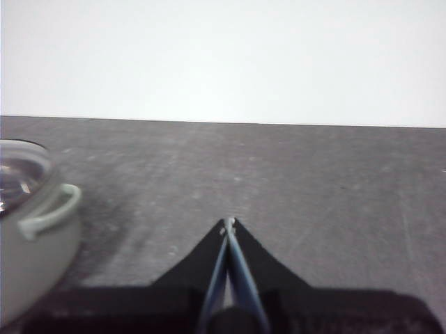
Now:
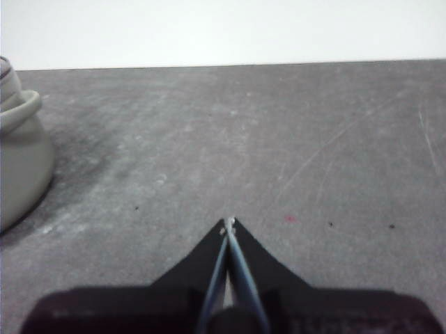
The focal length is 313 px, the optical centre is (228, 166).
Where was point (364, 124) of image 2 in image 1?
[352, 199]
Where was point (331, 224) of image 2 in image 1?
hidden
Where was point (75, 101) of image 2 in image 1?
[95, 158]
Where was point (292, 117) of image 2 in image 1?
[289, 187]
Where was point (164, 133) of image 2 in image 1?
[175, 199]
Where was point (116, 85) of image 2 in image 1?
[131, 140]
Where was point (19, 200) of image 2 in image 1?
[54, 277]
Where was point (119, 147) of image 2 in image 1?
[135, 214]
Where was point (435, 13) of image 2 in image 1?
[422, 87]
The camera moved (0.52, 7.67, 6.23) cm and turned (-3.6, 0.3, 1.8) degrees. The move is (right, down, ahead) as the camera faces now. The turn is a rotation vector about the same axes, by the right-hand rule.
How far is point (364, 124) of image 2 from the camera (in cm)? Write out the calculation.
Same point in image 1: (352, 199)
Lens distortion: small
Corrected for the turn = (352, 199) rotated by (3.6, -0.3, -1.8) degrees = (350, 175)
Shift in y = 175 - 124 = 51 px
Pixels from centre = 175 - 166 = 9 px
Depth = (focal length · move down - pixels from centre · move ahead) / shift = (313 · 7.67 - 9 · 6.23) / 51 = (2400.71 - 56.07) / 51 = 2344.64 / 51 = 46.0 cm
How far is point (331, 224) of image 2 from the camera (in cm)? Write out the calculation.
Same point in image 1: hidden, so can't triangulate
Depth by eye ≈ 29.2 cm
